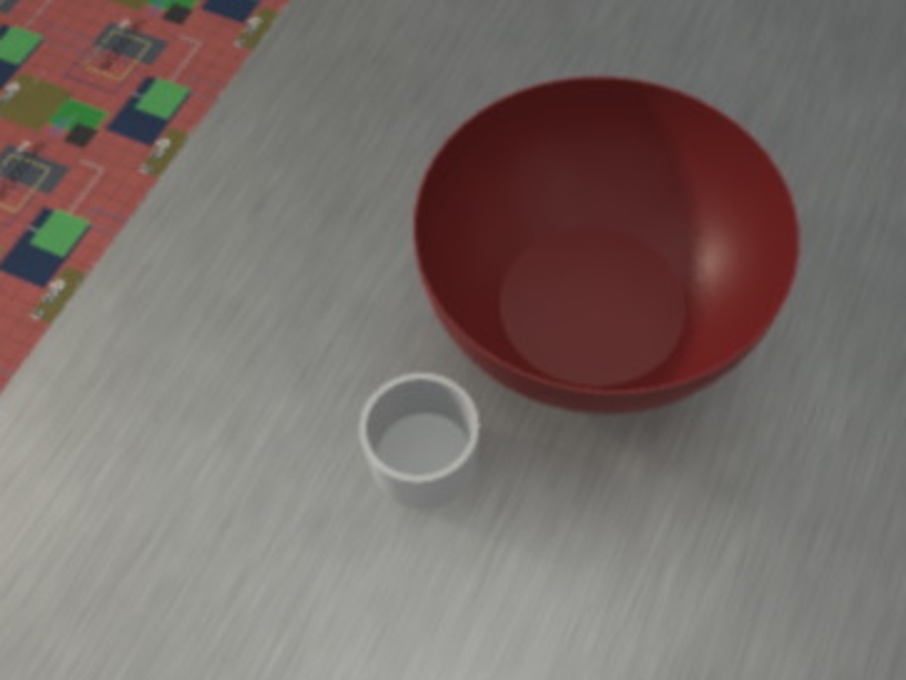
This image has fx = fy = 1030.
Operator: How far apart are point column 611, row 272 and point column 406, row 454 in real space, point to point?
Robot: Approximately 0.126 m
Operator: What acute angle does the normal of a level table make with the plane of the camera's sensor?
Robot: Approximately 60°
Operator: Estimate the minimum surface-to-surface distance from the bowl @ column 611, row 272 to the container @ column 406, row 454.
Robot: Approximately 0.011 m
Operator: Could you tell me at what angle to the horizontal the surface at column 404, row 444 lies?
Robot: Approximately 0°
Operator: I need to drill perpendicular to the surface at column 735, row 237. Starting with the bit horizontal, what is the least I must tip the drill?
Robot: Approximately 34°
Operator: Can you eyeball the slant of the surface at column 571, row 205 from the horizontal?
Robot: Approximately 41°
